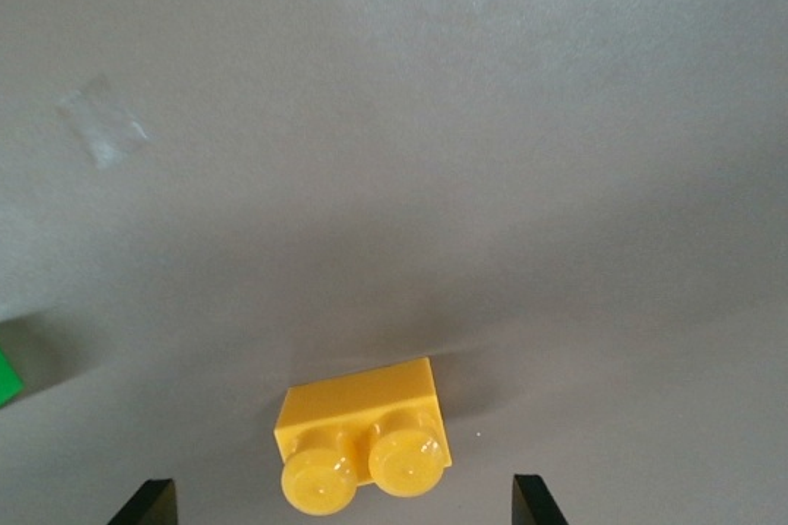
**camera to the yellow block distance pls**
approx. 21.2 cm

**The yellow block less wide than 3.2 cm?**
no

